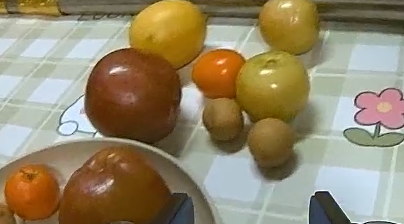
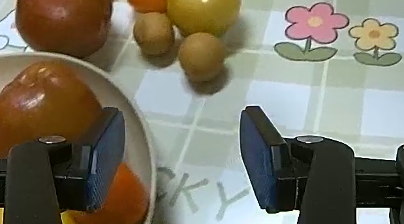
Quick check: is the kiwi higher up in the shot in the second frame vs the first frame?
Yes
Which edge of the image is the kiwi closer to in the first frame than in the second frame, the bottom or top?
Bottom
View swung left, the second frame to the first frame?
Yes
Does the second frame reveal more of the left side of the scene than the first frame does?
No
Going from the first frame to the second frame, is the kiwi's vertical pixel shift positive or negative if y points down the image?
Negative
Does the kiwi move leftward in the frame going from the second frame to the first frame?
No
